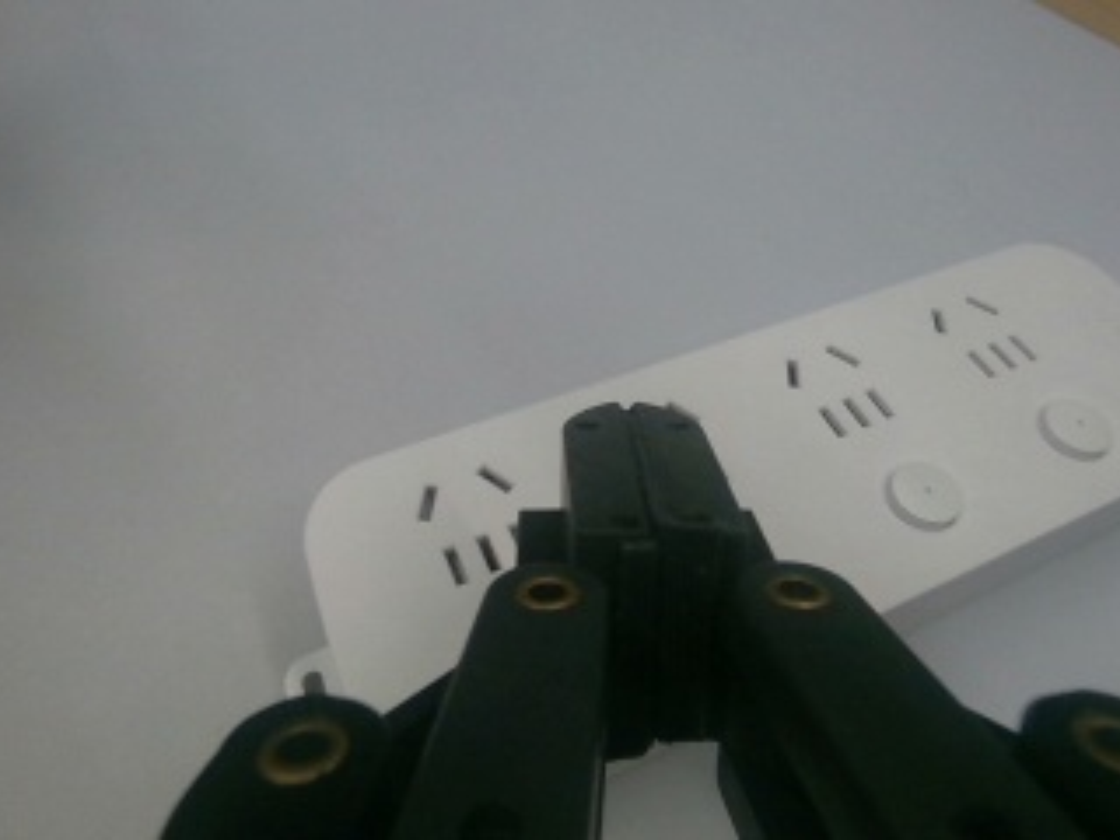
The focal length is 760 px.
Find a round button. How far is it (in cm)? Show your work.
Pixel: (922, 491)
Edges: (890, 497), (960, 497)
Size in pixels = 960 - 890 = 70 px
Real size ≈ 1.4 cm
Depth = focal length · real size / size in pixels = 760 · 1.4 / 70 = 15.2 cm
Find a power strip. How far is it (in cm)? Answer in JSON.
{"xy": [852, 439], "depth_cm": 15.8}
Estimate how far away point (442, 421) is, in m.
0.19
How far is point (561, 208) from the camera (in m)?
0.24
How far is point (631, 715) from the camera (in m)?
0.08
